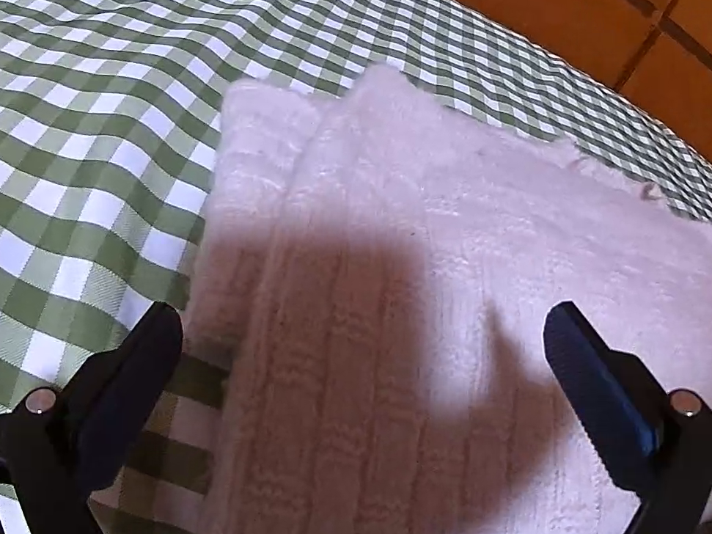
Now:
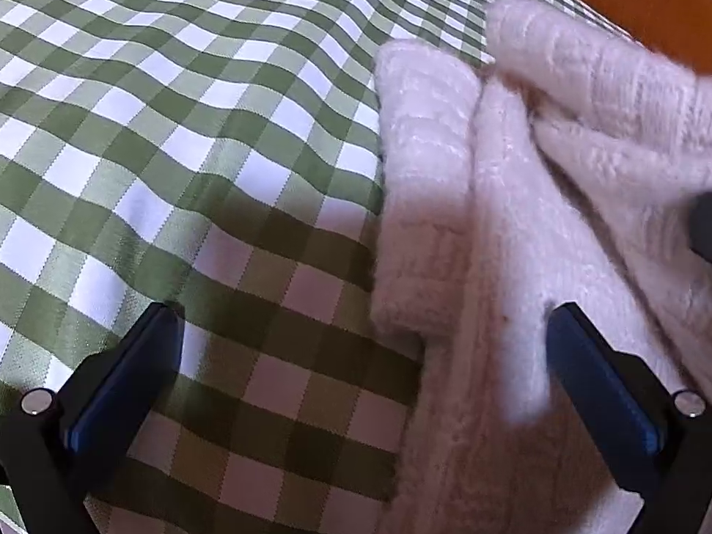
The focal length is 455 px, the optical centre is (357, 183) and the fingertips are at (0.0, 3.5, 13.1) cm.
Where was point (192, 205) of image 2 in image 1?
[47, 245]
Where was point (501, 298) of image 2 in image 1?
[283, 308]
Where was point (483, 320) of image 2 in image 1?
[265, 328]
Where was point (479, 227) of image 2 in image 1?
[274, 249]
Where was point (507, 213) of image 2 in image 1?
[301, 234]
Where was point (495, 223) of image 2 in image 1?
[288, 244]
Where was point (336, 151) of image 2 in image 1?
[168, 187]
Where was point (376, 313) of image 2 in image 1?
[187, 327]
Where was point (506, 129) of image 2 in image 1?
[325, 158]
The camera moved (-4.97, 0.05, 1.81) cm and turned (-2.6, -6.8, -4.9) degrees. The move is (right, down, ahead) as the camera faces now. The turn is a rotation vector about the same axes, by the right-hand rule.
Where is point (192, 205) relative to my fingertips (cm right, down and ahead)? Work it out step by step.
Match in image 1: (47, 245)
Lens distortion: too large to triangulate
Depth ≈ 13.5 cm
Right of the camera ≈ -5.2 cm
Down from the camera ≈ 0.7 cm
From the fingertips = (right, down, depth) - fingertips = (-5.2, 0.7, 13.5) - (0.0, 3.5, 13.1) = (-5.2, -2.8, 0.4) cm
Would the fingertips close on that exact spot? no
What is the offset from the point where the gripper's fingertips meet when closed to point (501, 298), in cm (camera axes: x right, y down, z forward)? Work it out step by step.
Match in image 1: (283, 308)
Lens distortion: small
Without the rotation = (283, 308) rotated by (2.6, 6.8, 4.9) degrees = (329, 280)
Disparity in x = 329 - 501 = -172 px
Pixels from centre = 329 - 357 = -28 px
Depth = (focal length · move right - pixels from centre · move ahead) / disparity = (455 · (-4.97) - (-28) · 1.81) / (-172) = (-2261.35 - (-50.68)) / (-172) = -2210.67 / (-172) = 12.9 cm
Right of the camera ≈ 4.3 cm
Down from the camera ≈ 3.5 cm
From the fingertips = (right, down, depth) - fingertips = (4.3, 3.5, 12.9) - (0.0, 3.5, 13.1) = (4.3, 0.0, -0.2) cm
Would the fingertips close on that exact spot? maybe
